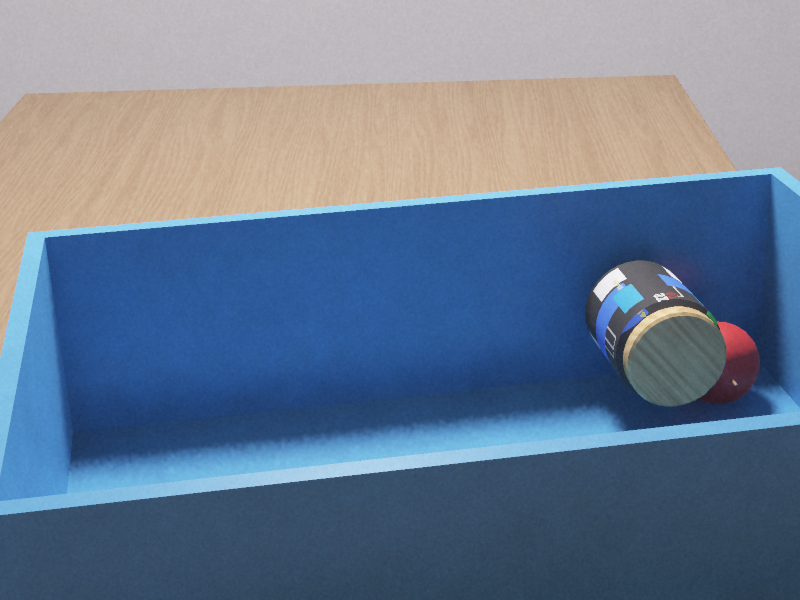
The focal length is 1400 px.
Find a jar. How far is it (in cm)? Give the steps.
Location: (655, 333)
Edge pixels: (612, 365), (698, 301)
Span in the image = √((698 - 612)² + (365 - 301)²) = 107 px
Physical span ≈ 7.9 cm
Distance from the camera = focal length × physical span / span in the image = 1400 × 7.9 / 107 = 103.4 cm
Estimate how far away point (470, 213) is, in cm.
109.6
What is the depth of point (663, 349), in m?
1.019
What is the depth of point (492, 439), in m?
1.084
